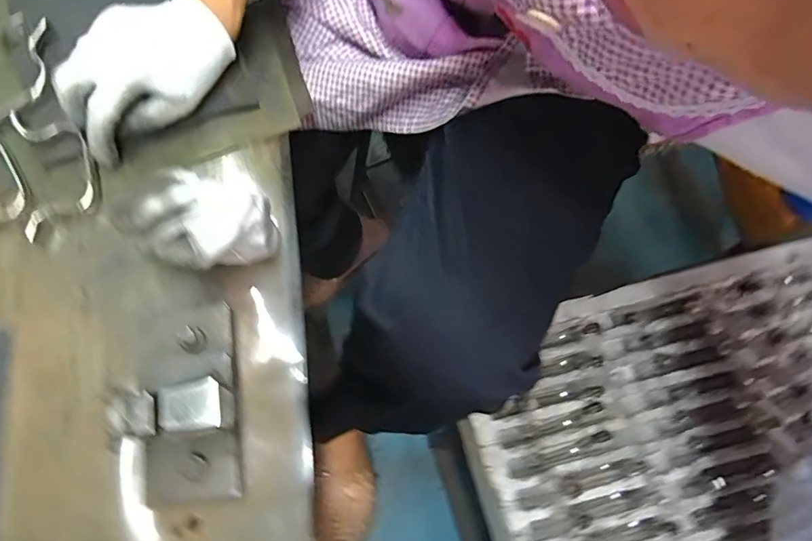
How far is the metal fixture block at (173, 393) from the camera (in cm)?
30.9
